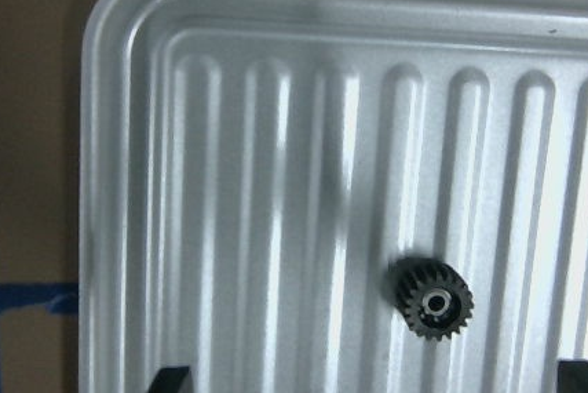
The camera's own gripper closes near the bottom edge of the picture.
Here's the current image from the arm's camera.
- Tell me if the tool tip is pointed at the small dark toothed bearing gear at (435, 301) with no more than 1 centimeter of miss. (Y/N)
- N
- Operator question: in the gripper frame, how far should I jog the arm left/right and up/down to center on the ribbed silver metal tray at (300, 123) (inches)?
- left by 0.7 inches and up by 2.4 inches
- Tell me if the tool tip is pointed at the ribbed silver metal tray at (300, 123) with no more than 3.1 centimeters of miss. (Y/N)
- N
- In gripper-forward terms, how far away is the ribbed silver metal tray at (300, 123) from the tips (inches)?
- 1.5 inches
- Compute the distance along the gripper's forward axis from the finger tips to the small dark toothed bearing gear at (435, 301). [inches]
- 1.5 inches
